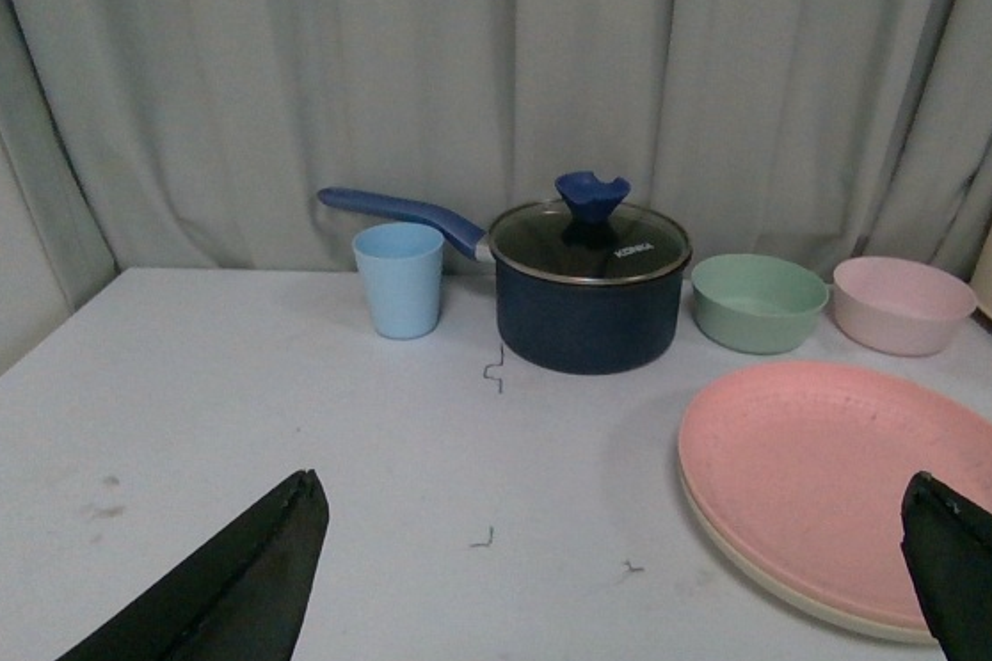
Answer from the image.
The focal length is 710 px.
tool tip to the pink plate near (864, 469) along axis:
11 inches
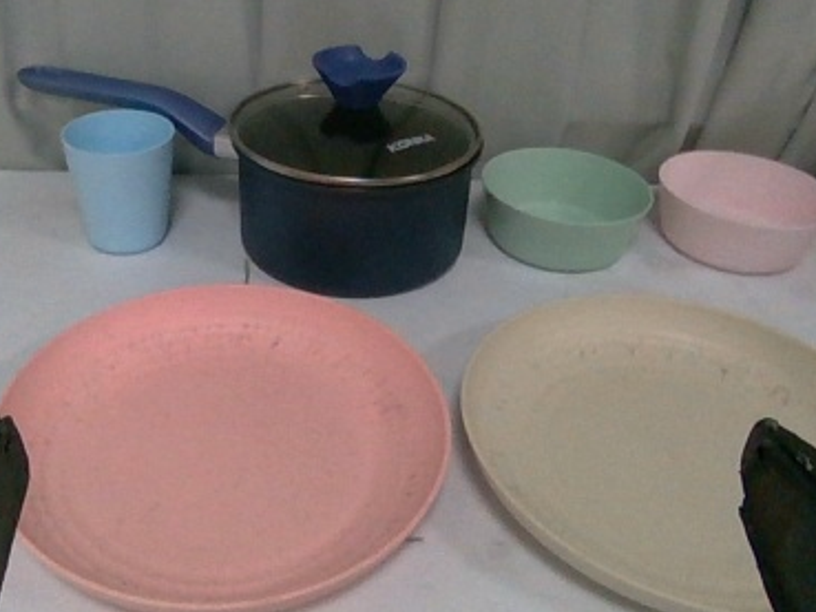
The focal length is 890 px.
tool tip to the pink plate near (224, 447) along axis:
10 inches
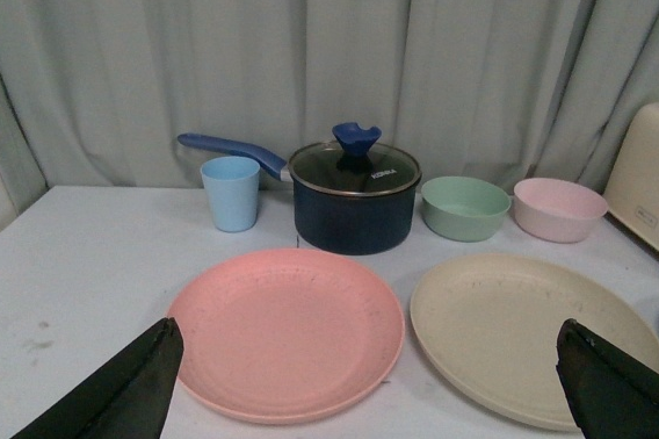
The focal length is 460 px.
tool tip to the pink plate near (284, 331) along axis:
11 inches
